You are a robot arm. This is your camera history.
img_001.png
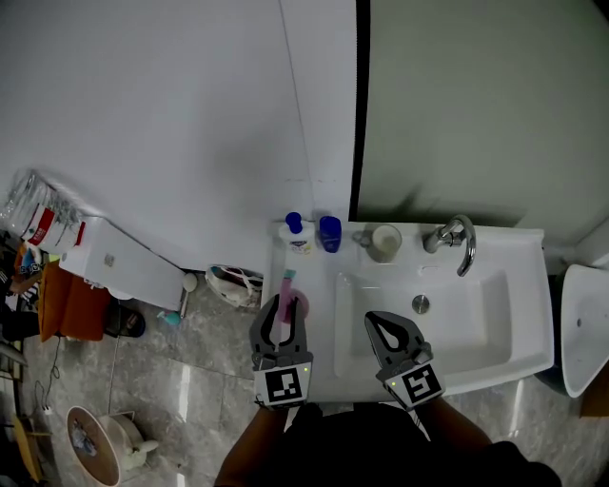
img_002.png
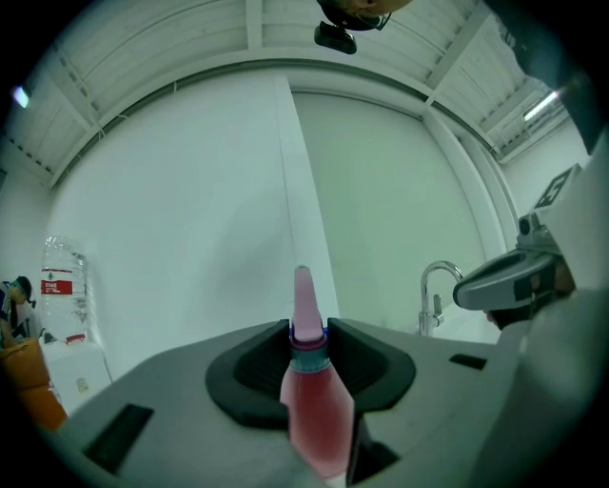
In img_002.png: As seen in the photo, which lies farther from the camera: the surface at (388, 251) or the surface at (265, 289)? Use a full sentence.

Of the two, the surface at (388, 251) and the surface at (265, 289), the farther is the surface at (388, 251).

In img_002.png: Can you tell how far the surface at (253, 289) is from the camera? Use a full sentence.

The distance from the camera to the surface at (253, 289) is 0.349 m.

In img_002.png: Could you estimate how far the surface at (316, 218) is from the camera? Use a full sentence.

In camera coordinates, the surface at (316, 218) has a depth of 0.415 m.

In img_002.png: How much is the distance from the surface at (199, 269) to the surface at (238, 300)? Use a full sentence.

The distance from the surface at (199, 269) to the surface at (238, 300) is 0.143 m.

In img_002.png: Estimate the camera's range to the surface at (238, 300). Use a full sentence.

The z-distance from the camera to the surface at (238, 300) is 0.338 m.

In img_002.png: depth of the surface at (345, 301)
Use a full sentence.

Seen from the camera, the surface at (345, 301) lies at a depth of 0.508 m.

